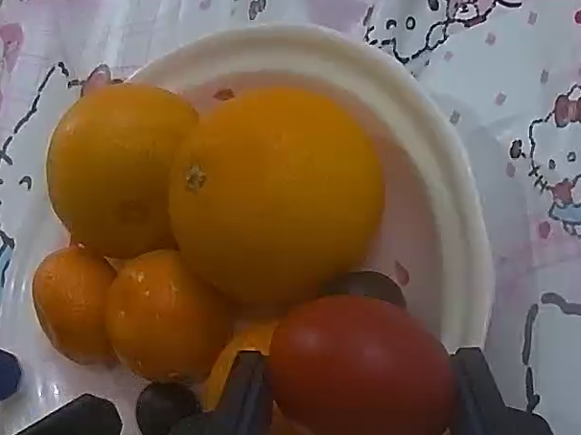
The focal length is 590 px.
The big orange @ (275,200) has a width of 6.1 centimeters.
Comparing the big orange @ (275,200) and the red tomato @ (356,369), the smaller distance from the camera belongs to the red tomato.
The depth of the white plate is 16.0 centimeters.
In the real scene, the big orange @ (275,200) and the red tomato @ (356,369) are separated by 5.6 centimeters, point to point.
